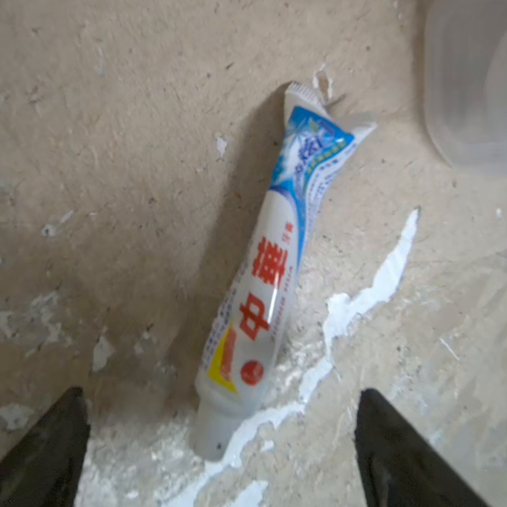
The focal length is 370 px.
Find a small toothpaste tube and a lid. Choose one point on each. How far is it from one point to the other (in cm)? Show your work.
Small toothpaste tube: at (321, 140), depth ≈ 9.9 cm
Lid: at (215, 425), depth ≈ 9.9 cm
Difference in the image plane ≈ 7.7 cm
Depth difference = 9.9 − 9.9 = 0.0 cm
Straight-line distance = √(difference in the image plane² + depth difference²) = √(7.7² + 0.0²) = 7.7 cm
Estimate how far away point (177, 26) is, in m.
0.103
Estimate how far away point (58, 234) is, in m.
0.099
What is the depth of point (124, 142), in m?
0.102
